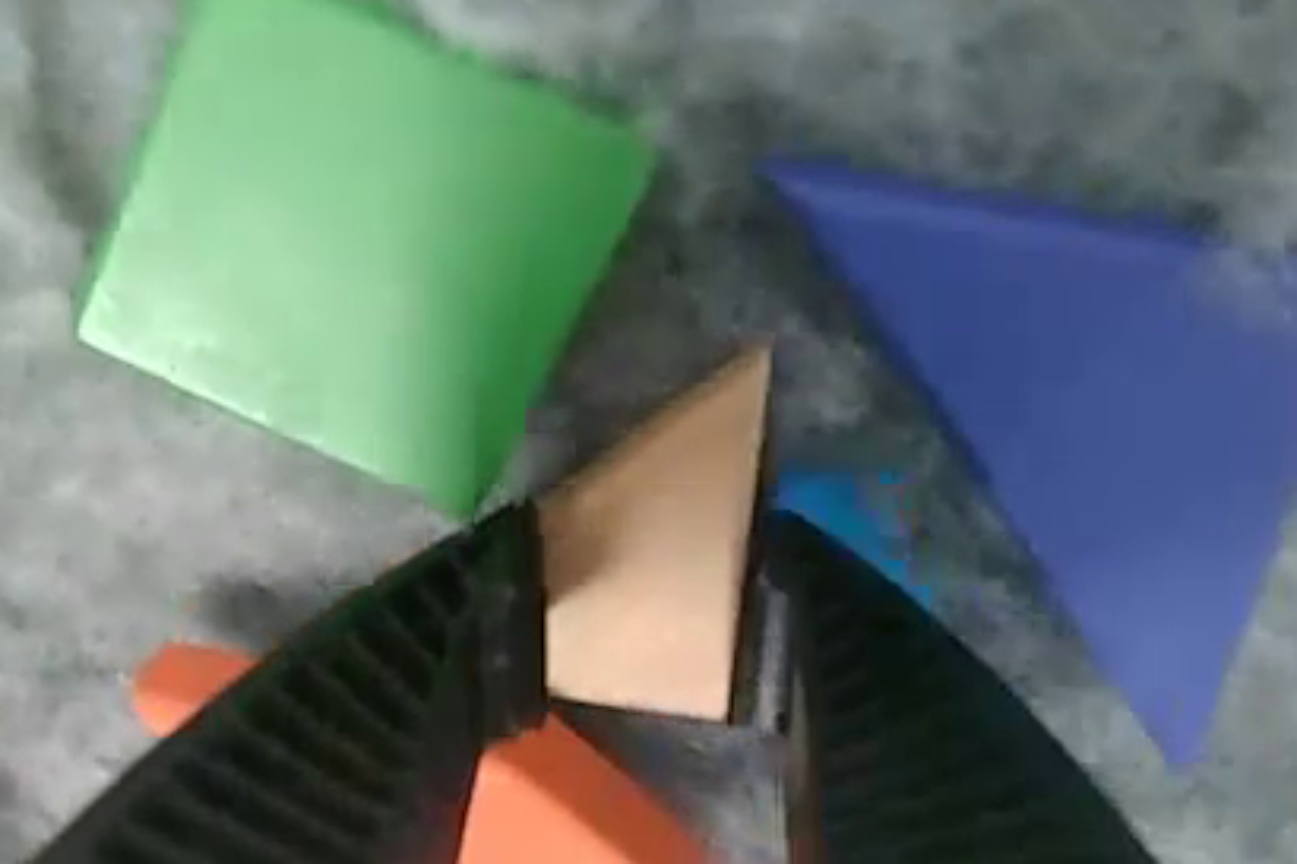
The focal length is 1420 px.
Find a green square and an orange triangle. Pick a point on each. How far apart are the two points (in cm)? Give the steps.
Green square: pixel (368, 223), depth ≈ 11.0 cm
Orange triangle: pixel (643, 530), depth ≈ 11.7 cm
Difference across the image ≈ 3.2 cm
Depth difference = 11.7 − 11.0 = 0.7 cm
Distance = √(difference across the image² + depth difference²) = √(3.2² + 0.7²) = 3.3 cm
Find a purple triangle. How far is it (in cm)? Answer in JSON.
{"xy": [1137, 394], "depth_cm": 11.3}
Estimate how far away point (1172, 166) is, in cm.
11.4
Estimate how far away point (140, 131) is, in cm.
11.6
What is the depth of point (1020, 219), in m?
0.109
